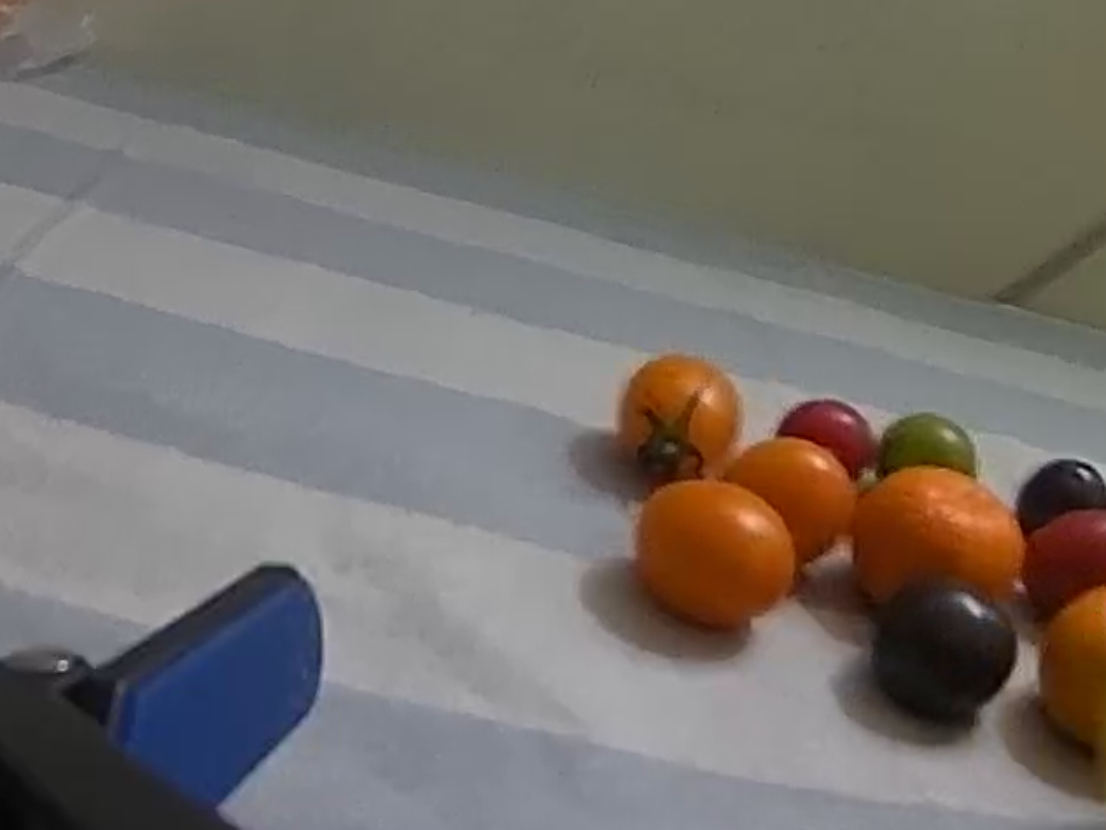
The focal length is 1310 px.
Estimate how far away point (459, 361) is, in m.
0.347
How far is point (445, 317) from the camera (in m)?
0.372
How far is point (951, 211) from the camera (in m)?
0.599
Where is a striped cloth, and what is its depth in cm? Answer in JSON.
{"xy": [35, 356], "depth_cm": 27.1}
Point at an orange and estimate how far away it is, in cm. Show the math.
Pixel: (921, 522)
Edge pixels: (851, 533), (1021, 531)
Span in pixels = sqrt((1021 - 851)**2 + (533 - 531)**2) = 170 px
Real span ~ 3.8 cm
Depth = focal length * real span / span in pixels = 1310 * 3.8 / 170 = 29.3 cm
